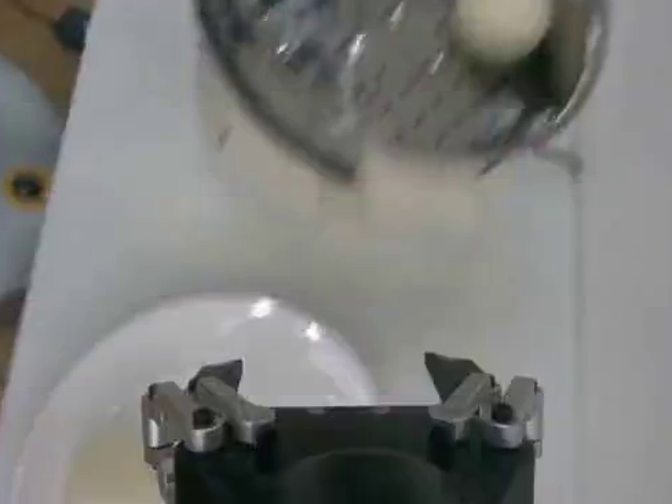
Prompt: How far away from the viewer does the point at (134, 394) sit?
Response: Its depth is about 0.368 metres.

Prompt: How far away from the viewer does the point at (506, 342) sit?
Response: Its depth is about 0.511 metres.

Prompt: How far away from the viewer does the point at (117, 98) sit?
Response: Its depth is about 0.420 metres.

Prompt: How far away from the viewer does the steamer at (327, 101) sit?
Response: Its depth is about 0.326 metres.

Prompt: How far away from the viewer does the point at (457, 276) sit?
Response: Its depth is about 0.508 metres.

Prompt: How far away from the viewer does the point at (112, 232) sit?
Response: Its depth is about 0.395 metres.

